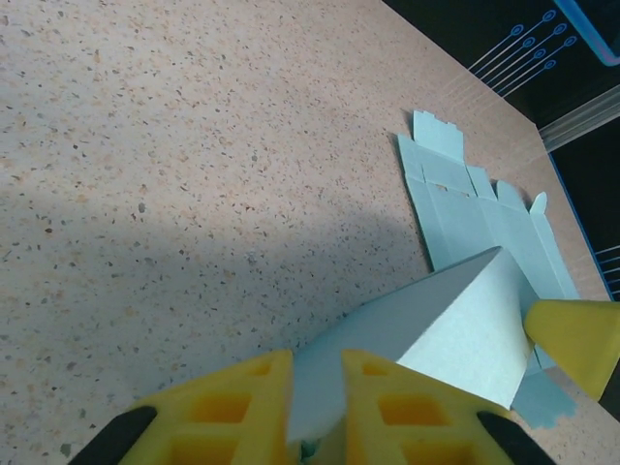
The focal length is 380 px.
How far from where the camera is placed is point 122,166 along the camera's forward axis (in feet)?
0.627

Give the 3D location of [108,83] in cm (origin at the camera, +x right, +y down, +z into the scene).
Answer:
(-11.1, -8.1, 20.4)

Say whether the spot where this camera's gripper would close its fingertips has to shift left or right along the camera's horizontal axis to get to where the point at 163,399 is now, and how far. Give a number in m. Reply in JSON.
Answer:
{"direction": "left", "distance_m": 0.027}

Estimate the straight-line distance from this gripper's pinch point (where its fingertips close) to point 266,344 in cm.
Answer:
11.3

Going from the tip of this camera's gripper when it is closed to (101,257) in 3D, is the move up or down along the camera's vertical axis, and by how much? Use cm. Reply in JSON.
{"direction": "up", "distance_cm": 2.3}

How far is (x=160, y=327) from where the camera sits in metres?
0.171

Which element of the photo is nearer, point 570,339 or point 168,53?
point 570,339

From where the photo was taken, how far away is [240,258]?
0.695 ft

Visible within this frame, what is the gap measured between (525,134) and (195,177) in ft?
2.215

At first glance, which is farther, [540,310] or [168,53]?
[168,53]

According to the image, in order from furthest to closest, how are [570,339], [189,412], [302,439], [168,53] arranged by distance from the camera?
[168,53], [570,339], [302,439], [189,412]

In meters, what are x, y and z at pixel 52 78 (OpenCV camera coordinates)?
(-0.129, -0.077, 0.187)

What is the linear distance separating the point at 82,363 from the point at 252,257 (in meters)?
0.097

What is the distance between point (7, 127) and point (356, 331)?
182 millimetres

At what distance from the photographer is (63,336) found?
0.147 metres

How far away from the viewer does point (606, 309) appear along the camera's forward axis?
0.134 m

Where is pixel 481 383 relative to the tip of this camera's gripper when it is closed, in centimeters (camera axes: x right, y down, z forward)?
(5.8, 1.8, 3.7)

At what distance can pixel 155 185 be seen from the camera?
7.79 inches

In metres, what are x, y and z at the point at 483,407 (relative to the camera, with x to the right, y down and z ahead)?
(0.030, 0.030, 0.064)

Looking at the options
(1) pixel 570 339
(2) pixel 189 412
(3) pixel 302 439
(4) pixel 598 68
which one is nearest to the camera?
(2) pixel 189 412

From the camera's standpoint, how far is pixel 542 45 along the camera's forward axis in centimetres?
59.3

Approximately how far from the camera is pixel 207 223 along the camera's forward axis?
208 mm

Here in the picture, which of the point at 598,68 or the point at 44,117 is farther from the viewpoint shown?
the point at 598,68

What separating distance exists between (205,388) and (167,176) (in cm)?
15.7

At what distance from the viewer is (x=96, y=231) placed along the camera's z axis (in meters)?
0.171

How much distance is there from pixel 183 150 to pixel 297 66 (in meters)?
0.156

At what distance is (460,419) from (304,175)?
22.5 centimetres
